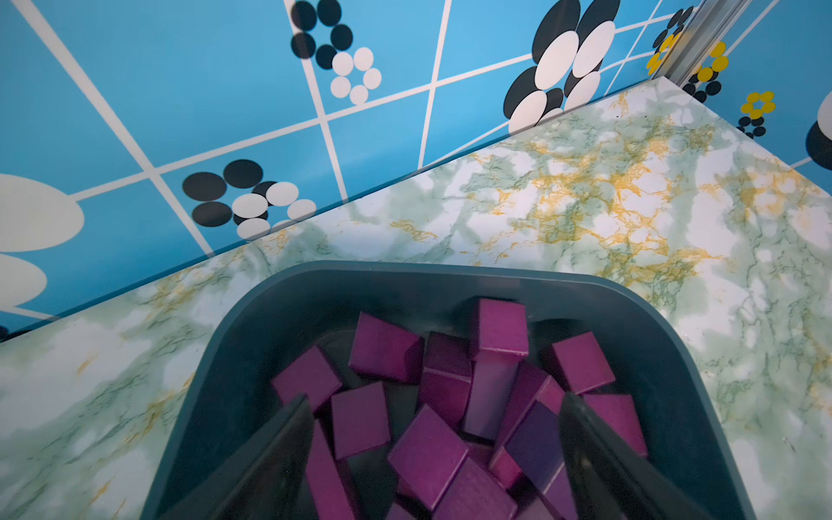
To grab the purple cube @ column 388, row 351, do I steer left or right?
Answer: Left
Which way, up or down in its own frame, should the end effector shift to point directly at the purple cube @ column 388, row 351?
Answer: Down
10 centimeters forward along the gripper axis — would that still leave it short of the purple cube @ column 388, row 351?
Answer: No
